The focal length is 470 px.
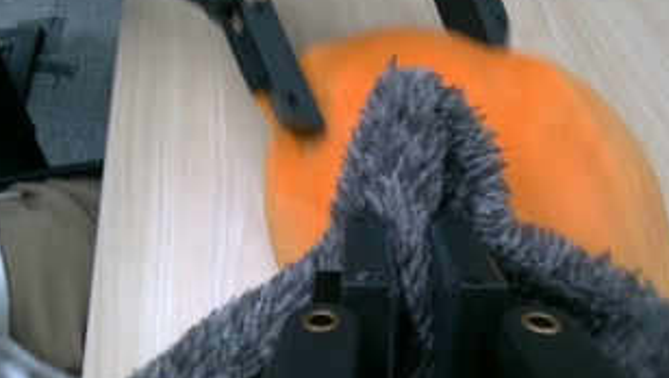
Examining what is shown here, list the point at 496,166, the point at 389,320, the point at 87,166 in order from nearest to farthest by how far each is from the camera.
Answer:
the point at 389,320 < the point at 496,166 < the point at 87,166

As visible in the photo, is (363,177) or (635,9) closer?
(363,177)

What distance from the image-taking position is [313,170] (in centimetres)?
12.4

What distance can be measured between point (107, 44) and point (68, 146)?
343 millimetres

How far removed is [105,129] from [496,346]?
1.212 metres

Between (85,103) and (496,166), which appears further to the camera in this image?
(85,103)

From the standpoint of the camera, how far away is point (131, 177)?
0.764 ft

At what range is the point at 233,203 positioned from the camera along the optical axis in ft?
0.731

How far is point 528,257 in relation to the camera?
88 mm

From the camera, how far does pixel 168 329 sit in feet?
0.625

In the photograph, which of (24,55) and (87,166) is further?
(24,55)

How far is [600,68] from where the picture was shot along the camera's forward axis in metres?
0.266

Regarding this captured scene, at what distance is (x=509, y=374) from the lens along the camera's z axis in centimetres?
6.0

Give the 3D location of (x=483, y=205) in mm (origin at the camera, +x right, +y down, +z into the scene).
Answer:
(30, 3, 94)

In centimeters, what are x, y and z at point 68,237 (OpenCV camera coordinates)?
(-16.5, 3.1, 29.9)

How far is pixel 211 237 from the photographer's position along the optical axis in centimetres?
21.3

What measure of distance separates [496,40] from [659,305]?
94 mm

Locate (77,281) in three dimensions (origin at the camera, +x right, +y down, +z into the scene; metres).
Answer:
(-0.156, 0.056, 0.290)

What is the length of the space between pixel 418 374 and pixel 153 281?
0.153 meters

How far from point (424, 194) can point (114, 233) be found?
17.1cm

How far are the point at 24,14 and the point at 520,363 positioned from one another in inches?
65.73

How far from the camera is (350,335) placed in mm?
63

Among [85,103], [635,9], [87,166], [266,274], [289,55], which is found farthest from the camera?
[85,103]
